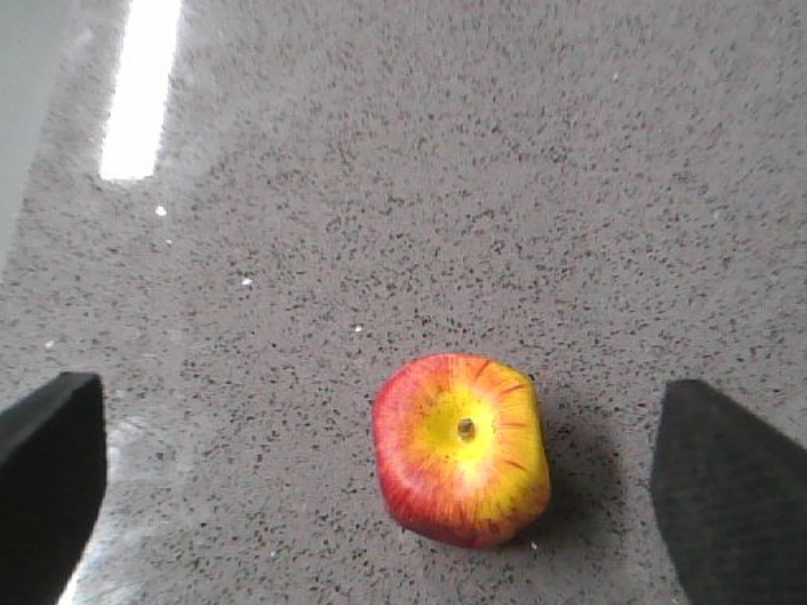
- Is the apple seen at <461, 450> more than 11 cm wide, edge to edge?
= no
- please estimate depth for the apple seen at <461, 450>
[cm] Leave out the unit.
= 28
